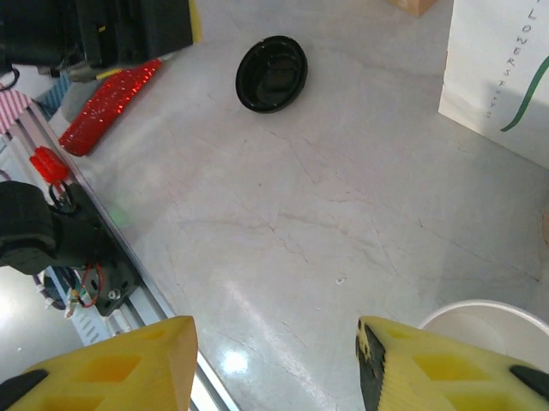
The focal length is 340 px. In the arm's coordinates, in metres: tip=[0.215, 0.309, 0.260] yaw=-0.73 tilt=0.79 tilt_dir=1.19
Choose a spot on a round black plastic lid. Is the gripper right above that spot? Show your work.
Round black plastic lid: at (271, 74)
Spot straight below the gripper: (363, 309)
Offset right in the image ≈ -0.084 m
Offset up in the image ≈ 0.271 m
Image right, in the arm's axes = (cos(yaw), sin(yaw)) = (cos(-0.73), sin(-0.73)) = (0.745, -0.667)
Image up, in the arm's axes = (-sin(yaw), cos(yaw)) = (0.667, 0.745)
Move = offset right × image right + offset up × image up = -0.084 × (0.745, -0.667) + 0.271 × (0.667, 0.745) = (0.118, 0.258) m
Target = tip + move = (0.215, 0.309) + (0.118, 0.258) = (0.333, 0.567) m
Distance to move = √(0.118² + 0.258²) = 0.284 m
Lined up (within 0.02 m)? 0.284 ≥ 0.02, so no
